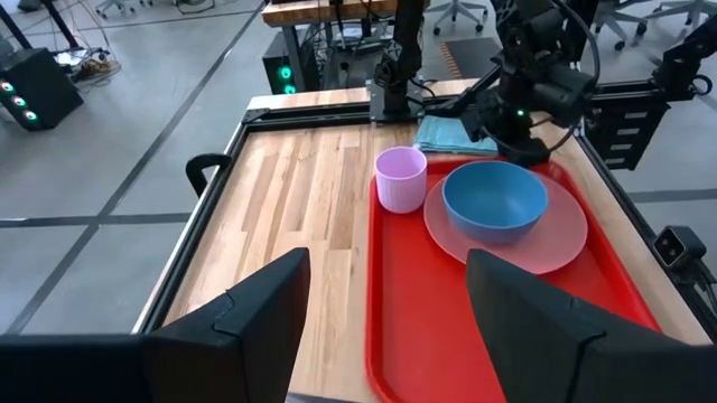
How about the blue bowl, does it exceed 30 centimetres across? no
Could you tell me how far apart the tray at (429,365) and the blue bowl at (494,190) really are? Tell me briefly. The straight-line distance between the tray at (429,365) and the blue bowl at (494,190) is 32.2 centimetres.
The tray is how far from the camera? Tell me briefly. In camera coordinates, the tray has a depth of 45.6 centimetres.
